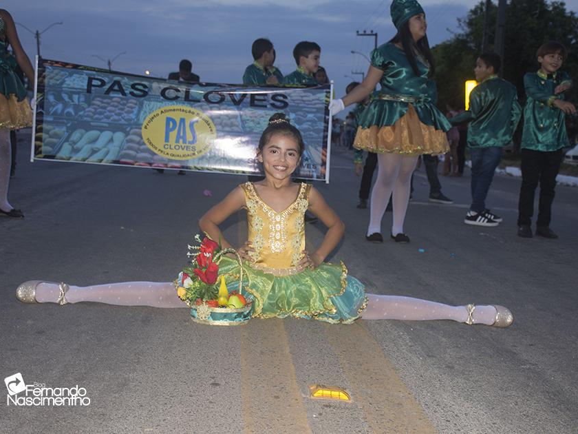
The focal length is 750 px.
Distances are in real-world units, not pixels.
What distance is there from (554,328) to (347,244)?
10.4ft

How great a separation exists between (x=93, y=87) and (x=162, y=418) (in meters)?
5.26

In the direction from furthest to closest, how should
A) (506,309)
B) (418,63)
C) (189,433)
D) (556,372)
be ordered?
(418,63) → (506,309) → (556,372) → (189,433)

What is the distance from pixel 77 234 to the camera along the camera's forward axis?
7927 mm

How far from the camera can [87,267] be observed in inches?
246

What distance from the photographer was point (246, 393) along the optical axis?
3.58 m

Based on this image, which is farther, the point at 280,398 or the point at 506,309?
the point at 506,309

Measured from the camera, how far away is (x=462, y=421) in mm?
3358

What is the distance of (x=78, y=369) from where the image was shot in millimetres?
3801

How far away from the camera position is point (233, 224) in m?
9.20

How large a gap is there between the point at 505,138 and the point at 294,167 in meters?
5.68

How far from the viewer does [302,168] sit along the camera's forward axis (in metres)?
7.87

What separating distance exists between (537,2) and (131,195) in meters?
42.4

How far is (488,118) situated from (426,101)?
2292 mm

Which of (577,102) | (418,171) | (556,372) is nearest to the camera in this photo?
(556,372)

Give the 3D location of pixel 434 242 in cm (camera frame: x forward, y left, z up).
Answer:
(846, -165, -29)

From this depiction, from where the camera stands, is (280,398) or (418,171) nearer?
(280,398)

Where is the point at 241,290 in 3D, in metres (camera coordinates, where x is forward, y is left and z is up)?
(4.74, 0.30, -0.46)

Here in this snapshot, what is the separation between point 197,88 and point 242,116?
54 centimetres

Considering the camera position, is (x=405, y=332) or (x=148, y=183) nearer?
(x=405, y=332)

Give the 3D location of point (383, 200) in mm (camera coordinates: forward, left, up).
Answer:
(8130, -1030, 176)

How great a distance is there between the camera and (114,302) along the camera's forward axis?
5.02 m

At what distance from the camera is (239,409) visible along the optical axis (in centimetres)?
337
